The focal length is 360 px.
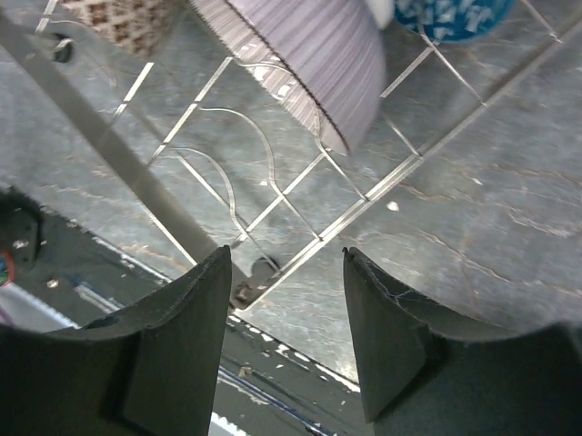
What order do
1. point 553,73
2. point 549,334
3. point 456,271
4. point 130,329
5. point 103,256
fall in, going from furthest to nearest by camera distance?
point 103,256 > point 456,271 > point 553,73 > point 130,329 > point 549,334

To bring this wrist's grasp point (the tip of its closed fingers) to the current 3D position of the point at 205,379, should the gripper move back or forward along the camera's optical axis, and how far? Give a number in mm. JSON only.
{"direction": "back", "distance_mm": 48}

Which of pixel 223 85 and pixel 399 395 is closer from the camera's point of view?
pixel 399 395

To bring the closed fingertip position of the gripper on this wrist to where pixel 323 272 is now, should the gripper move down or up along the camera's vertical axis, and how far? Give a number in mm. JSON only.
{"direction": "down", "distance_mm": 25}

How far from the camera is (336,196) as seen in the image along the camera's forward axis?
0.26m

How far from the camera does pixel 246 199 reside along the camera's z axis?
284 mm

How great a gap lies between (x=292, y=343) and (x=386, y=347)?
23.5 centimetres

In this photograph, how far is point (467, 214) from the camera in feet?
0.77

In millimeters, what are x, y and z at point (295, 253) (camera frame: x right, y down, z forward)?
(3, 28, 282)

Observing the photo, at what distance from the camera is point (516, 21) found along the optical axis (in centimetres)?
19.9

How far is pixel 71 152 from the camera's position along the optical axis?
33.2 centimetres

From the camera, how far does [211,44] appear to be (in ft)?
0.86

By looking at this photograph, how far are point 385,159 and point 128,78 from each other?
0.22 meters

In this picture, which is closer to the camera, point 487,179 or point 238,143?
point 487,179

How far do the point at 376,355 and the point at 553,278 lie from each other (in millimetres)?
198

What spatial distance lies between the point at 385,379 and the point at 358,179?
0.18 meters

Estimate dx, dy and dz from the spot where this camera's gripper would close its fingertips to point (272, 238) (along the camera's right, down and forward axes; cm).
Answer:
(-1.3, -0.1, 13.6)

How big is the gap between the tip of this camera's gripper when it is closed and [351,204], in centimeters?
12.0

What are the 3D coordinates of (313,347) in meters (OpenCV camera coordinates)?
(0.019, 0.108, 0.299)

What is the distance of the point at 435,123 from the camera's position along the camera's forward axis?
0.23 m

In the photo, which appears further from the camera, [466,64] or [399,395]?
[466,64]

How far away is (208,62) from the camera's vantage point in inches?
10.43

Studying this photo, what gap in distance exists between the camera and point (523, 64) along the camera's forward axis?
20.3 cm

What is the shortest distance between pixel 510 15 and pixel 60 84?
1.154 feet

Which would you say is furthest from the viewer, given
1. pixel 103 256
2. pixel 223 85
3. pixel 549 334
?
pixel 103 256

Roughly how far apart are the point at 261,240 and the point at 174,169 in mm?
96

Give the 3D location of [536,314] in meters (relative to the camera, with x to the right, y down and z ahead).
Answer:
(0.164, 0.064, 0.235)
